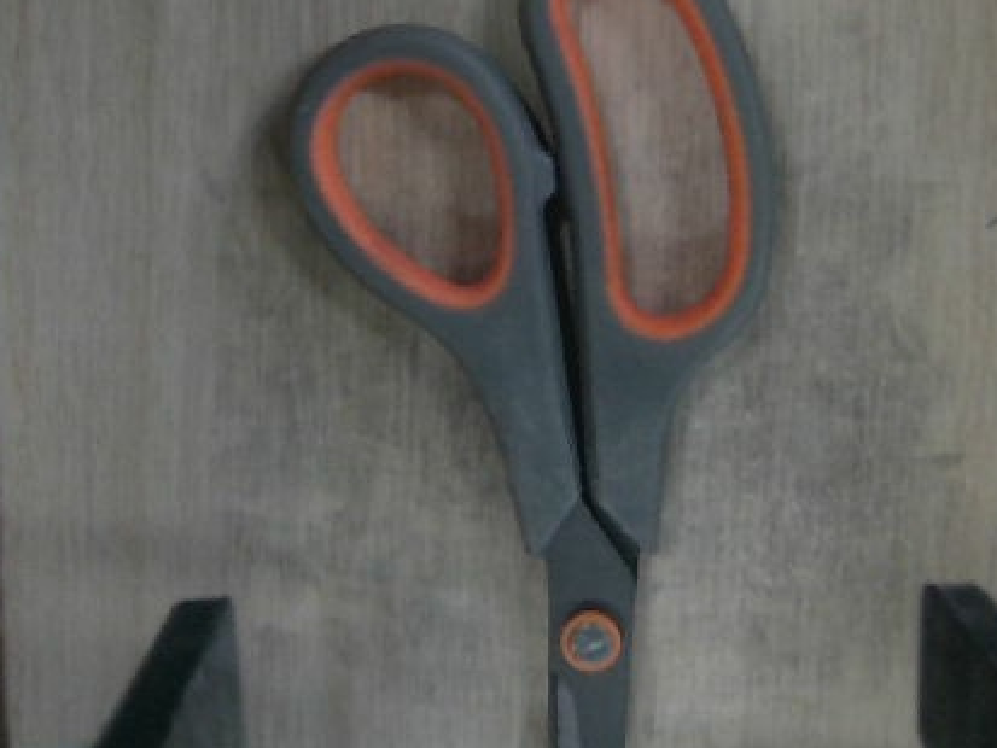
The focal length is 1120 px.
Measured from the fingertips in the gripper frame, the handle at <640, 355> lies 1.3 cm to the right, 3.2 cm up and 2.9 cm forward.
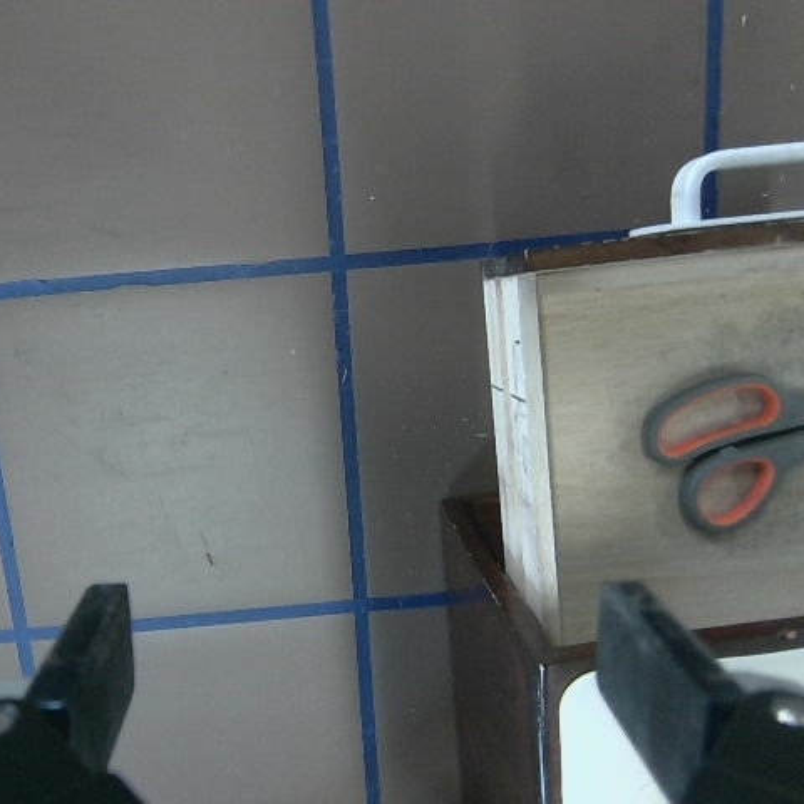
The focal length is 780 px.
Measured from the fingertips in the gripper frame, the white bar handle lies 15.2 cm to the right, 8.2 cm up and 21.2 cm forward.
